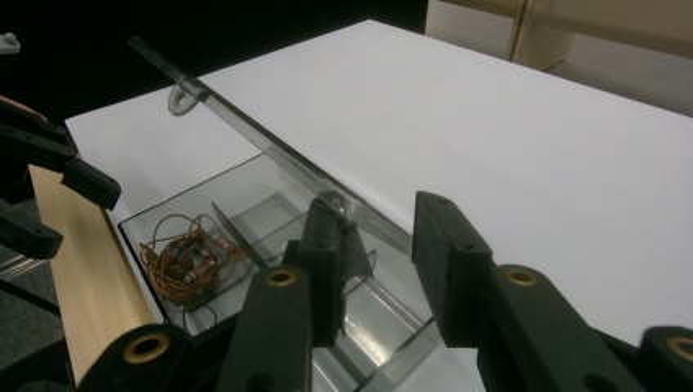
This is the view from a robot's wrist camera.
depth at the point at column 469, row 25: 230.0 centimeters.
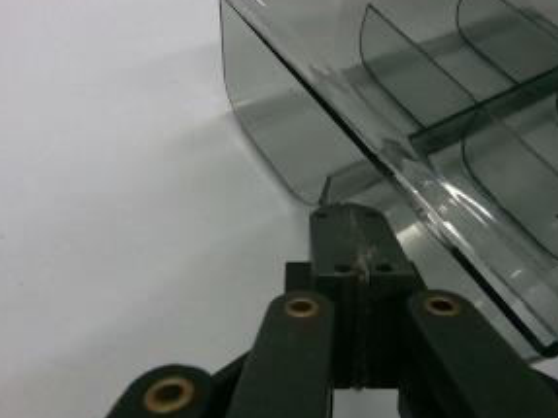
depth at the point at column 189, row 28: 19.9 centimeters.
